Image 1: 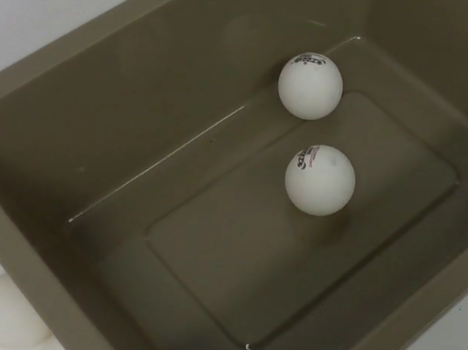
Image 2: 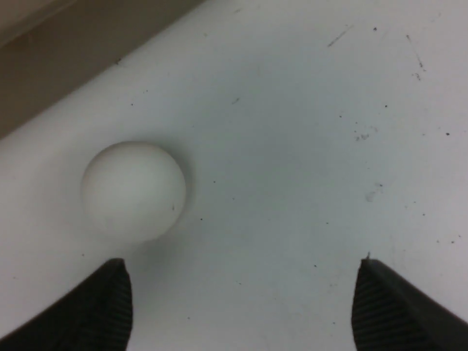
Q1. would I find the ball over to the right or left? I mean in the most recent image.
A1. Left.

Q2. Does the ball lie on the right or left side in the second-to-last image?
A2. Right.

